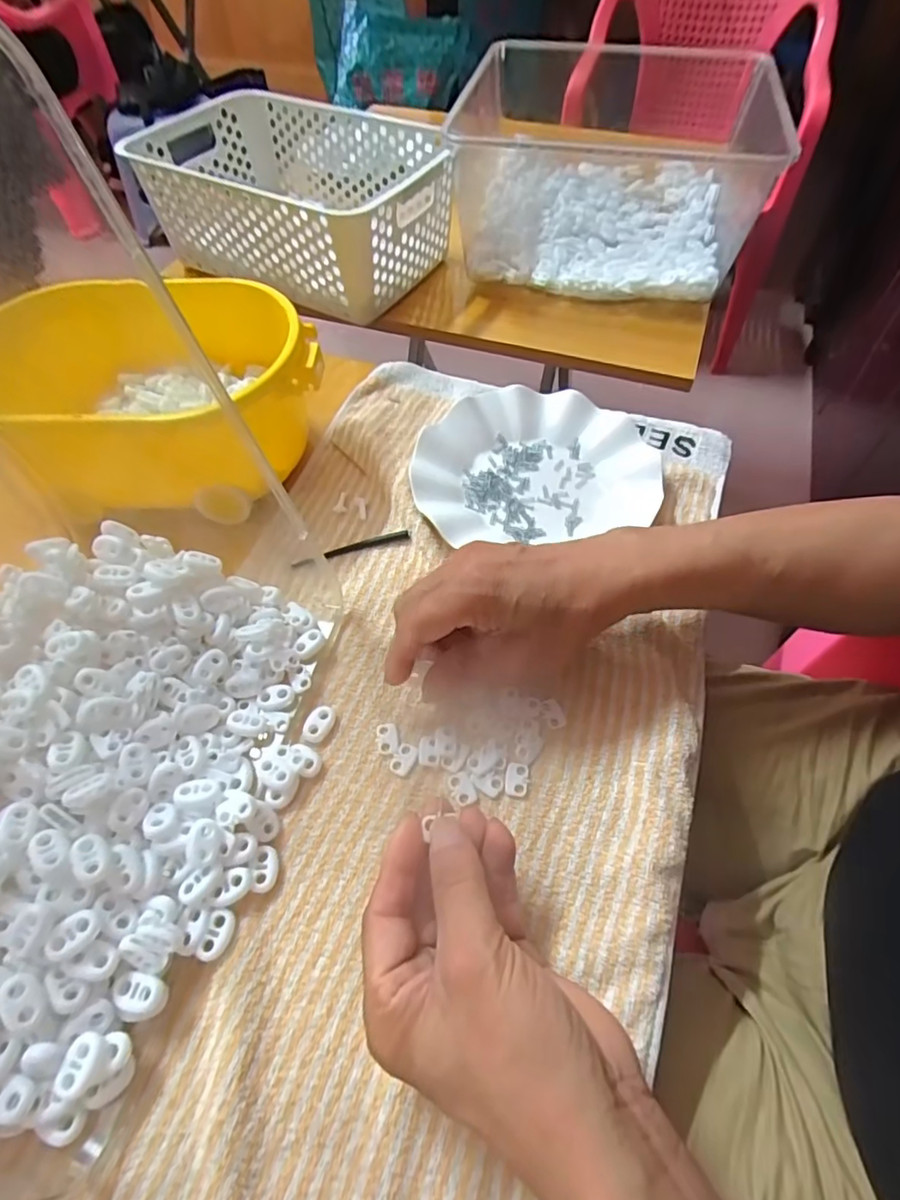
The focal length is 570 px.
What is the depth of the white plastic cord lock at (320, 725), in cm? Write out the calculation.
Endpoints: (328, 706), (310, 744)
Physical size ≈ 2.5 cm
Apparent size = √((328 − 310)² + (744 − 706)²) = 42 px
Depth = focal length × physical size / apparent size = 570 × 2.5 / 42 = 33.9 cm
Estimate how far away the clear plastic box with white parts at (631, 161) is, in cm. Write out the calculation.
Endpoints: (446, 143), (797, 143)
Physical size ≈ 38.5 cm
Apparent size = 797 − 446 = 351 px
Depth = focal length × physical size / apparent size = 570 × 38.5 / 351 = 62.5 cm
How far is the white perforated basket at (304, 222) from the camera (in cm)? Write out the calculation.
Endpoints: (117, 153), (449, 233)
Physical size ≈ 36.8 cm
Apparent size = √((449 − 117)² + (233 − 153)²) = 342 px
Depth = focal length × physical size / apparent size = 570 × 36.8 / 342 = 61.3 cm
